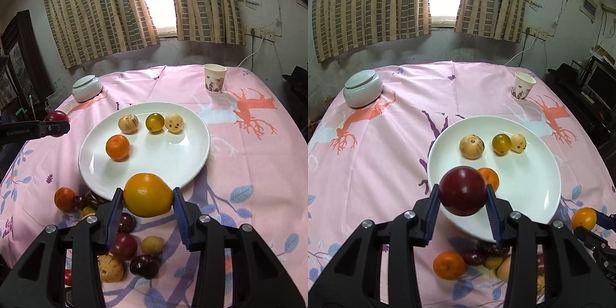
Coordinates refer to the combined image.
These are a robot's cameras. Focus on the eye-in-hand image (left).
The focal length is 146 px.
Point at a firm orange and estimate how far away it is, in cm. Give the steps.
Position in the image: (148, 194)
Edge pixels: (122, 195), (173, 195)
Size in pixels = 173 - 122 = 51 px
Actual size ≈ 3.9 cm
Distance from the camera = focal length × actual size / size in pixels = 146 × 3.9 / 51 = 11.2 cm
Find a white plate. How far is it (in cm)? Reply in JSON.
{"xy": [174, 163], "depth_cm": 25.2}
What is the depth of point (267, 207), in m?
0.158
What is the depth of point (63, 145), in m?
0.371
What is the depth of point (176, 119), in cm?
28.1
